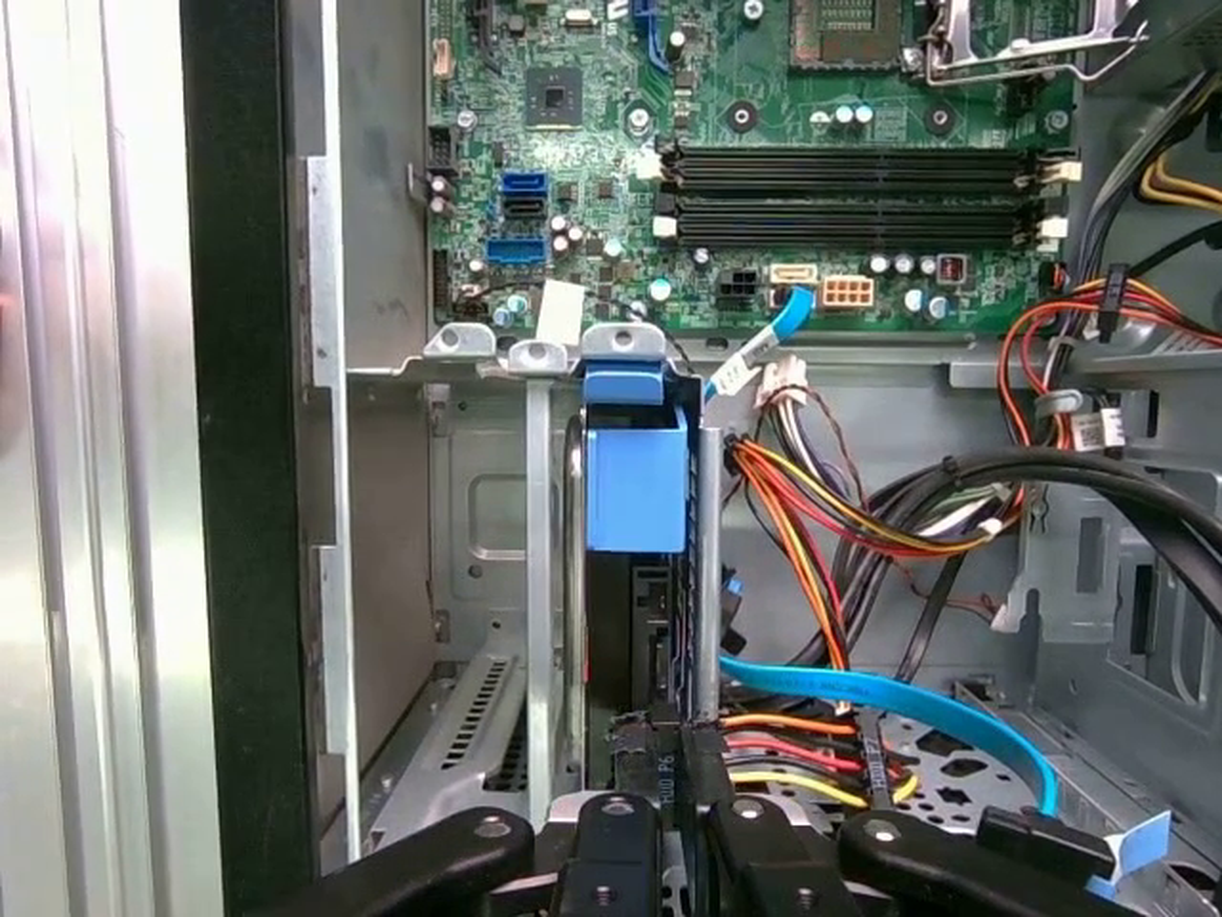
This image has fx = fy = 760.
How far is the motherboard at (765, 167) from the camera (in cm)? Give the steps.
Actual size ≈ 23.5 cm
Edge pixels: (428, 167), (1074, 167)
Size in the image = 1074 − 428 = 646 px
Depth = focal length × actual size ÷ size in the image = 760 × 23.5 ÷ 646 = 27.6 cm
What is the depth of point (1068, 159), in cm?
27.0
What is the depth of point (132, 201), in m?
0.314
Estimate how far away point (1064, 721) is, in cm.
29.0
